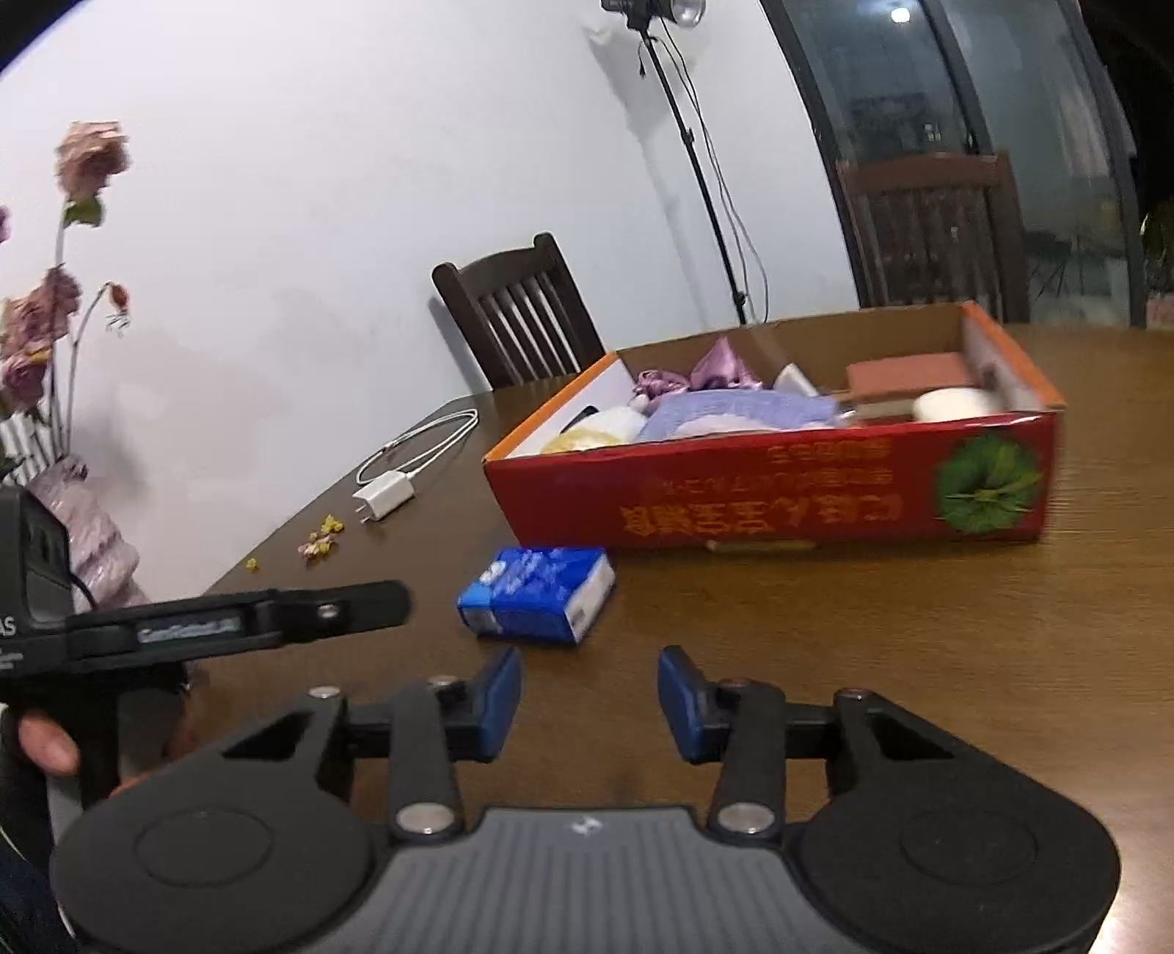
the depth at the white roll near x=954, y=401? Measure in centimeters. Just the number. 28.4
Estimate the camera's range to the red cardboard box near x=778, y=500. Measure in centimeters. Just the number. 26.4
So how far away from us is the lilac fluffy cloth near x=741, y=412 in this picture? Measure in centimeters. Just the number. 35.5
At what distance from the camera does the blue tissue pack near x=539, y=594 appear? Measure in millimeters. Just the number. 277
